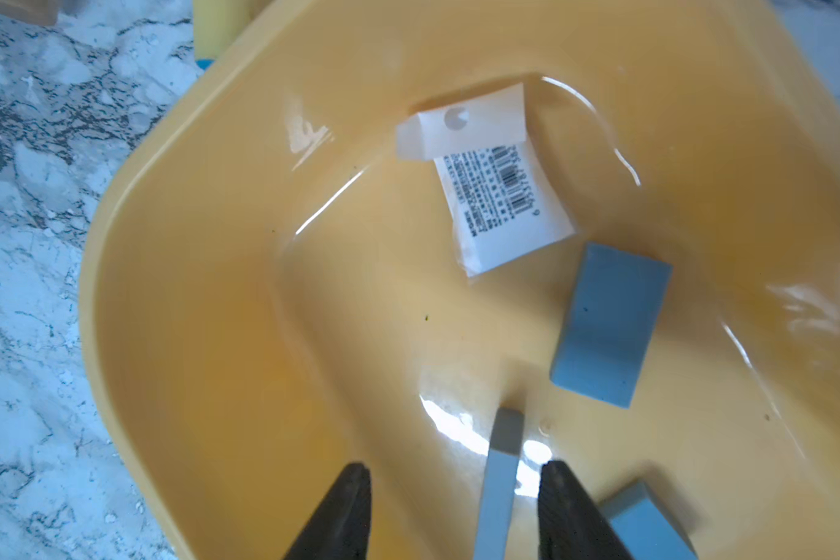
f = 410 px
The answer for where the white printed wrapper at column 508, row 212 is vertically in the image relative to the grey-blue eraser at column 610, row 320 is up.
Horizontal centring requires the grey-blue eraser to move toward the left.
